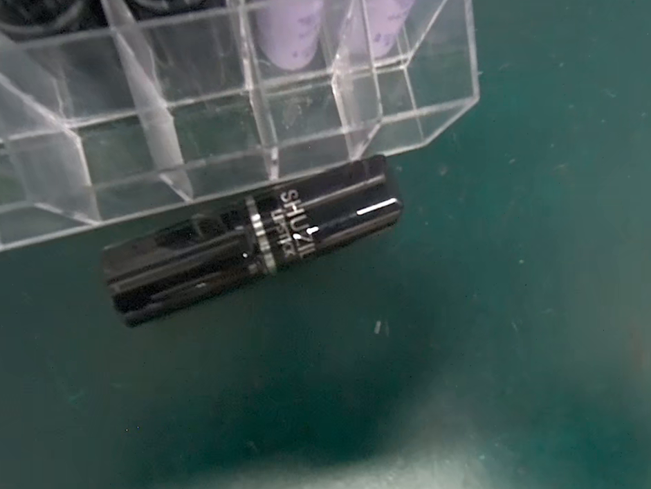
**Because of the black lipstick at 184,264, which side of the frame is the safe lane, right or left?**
Right.

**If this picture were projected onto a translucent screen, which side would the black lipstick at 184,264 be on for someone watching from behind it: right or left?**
Right.

